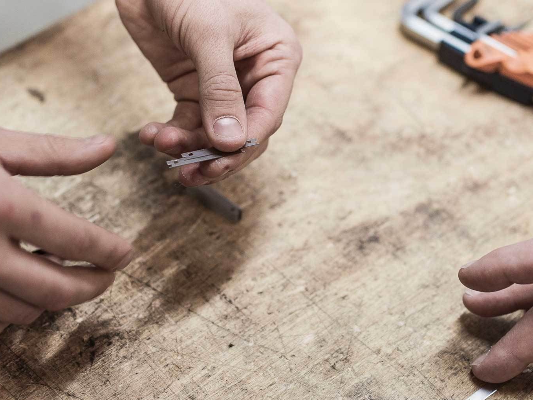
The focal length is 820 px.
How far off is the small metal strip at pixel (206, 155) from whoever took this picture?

That's 14.6 inches.

